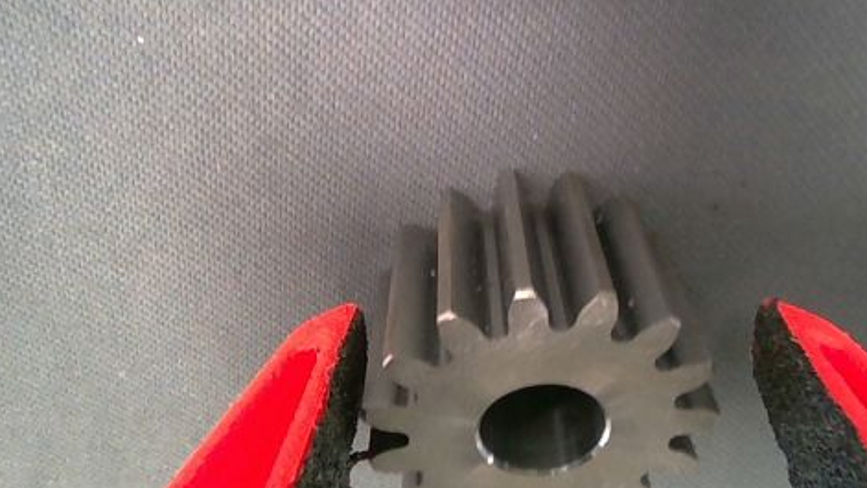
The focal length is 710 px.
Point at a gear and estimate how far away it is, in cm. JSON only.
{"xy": [540, 372], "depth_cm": 7.9}
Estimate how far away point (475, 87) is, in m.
0.089
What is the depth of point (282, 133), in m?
0.091
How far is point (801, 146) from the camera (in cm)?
9.6
